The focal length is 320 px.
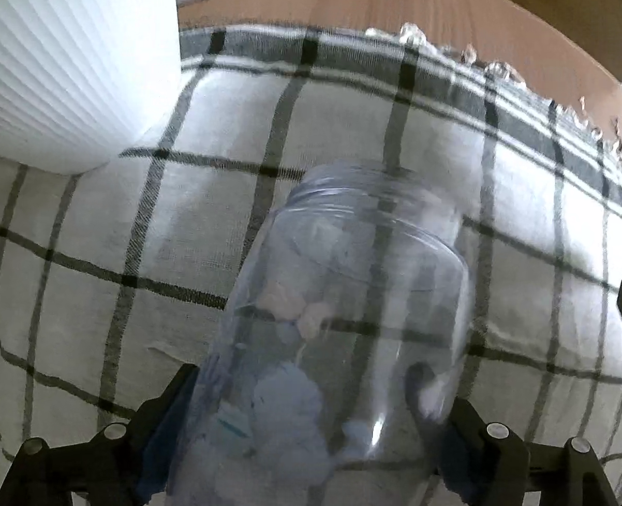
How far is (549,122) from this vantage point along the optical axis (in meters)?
0.16

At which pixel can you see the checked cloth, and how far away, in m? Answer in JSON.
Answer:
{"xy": [71, 274], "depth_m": 0.123}

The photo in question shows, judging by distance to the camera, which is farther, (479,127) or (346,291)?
(479,127)

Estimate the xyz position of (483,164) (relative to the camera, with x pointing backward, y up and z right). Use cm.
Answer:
(-14.8, 4.9, 9.1)

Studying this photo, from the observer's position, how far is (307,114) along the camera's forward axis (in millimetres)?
146

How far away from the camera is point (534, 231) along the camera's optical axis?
142mm

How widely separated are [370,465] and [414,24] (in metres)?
0.26

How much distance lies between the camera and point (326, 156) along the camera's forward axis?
0.467 feet

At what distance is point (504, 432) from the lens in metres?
0.06

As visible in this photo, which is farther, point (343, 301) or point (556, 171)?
point (556, 171)

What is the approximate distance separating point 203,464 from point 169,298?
3.08 inches

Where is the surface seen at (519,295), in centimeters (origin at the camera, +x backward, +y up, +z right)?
(-13.4, -1.9, 10.5)

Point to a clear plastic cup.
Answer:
[320,378]

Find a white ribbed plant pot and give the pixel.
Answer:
(35, 46)

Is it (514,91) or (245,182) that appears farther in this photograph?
(514,91)

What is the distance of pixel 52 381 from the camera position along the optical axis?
0.11m

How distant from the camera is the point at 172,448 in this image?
0.07 m

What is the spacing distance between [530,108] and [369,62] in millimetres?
113

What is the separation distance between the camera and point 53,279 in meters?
0.12

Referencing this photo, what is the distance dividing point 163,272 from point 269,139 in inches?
3.04
